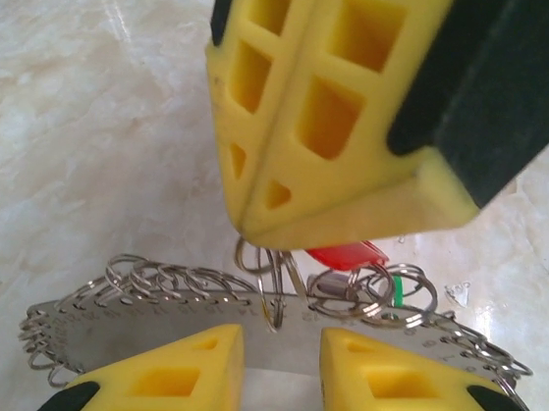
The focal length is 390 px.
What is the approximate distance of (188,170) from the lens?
0.940ft

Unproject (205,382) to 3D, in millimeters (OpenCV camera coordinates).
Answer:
(-12, 30, 66)

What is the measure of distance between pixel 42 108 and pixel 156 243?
181 millimetres

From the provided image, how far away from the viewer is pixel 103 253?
0.818 ft

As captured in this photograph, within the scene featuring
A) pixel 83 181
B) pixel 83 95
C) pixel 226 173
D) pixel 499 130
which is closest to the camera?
pixel 499 130

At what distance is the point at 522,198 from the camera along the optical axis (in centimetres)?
26.2

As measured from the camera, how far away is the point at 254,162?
6.6 cm

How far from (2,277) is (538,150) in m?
0.28

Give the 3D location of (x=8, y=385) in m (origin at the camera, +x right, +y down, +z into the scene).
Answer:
(-0.142, 0.096, 0.206)

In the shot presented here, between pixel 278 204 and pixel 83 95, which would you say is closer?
pixel 278 204

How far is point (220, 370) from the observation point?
0.227 feet

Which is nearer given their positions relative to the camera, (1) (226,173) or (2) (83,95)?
(1) (226,173)

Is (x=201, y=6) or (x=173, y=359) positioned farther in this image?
(x=201, y=6)

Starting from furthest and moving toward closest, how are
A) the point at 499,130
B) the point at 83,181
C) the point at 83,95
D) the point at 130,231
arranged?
1. the point at 83,95
2. the point at 83,181
3. the point at 130,231
4. the point at 499,130

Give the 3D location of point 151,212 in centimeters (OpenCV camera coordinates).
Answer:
(-8.4, 0.5, 26.7)

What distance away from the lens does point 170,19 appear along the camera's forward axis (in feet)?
1.33

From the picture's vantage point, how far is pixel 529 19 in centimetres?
3.9

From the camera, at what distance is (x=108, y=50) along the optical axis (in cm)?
37.6

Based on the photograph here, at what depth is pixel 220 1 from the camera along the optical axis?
0.07m

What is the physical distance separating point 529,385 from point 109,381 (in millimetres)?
217

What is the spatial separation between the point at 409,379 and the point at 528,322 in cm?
19.0

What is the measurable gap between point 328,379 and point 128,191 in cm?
23.1

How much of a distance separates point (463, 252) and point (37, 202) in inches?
11.44
